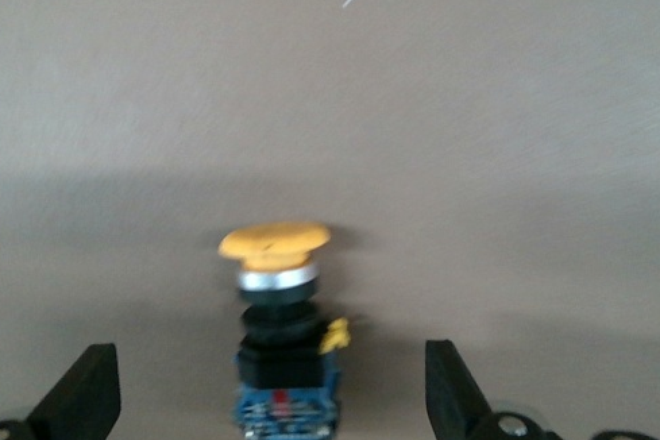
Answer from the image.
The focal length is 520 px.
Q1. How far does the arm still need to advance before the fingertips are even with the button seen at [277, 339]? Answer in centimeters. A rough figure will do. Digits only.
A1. 2

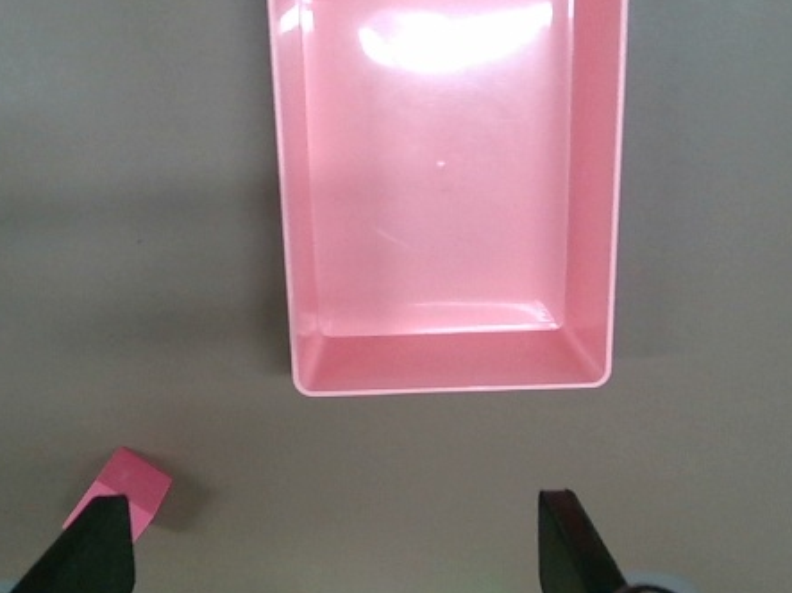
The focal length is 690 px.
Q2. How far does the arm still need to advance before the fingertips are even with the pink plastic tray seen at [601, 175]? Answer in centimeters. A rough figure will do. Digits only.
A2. 36

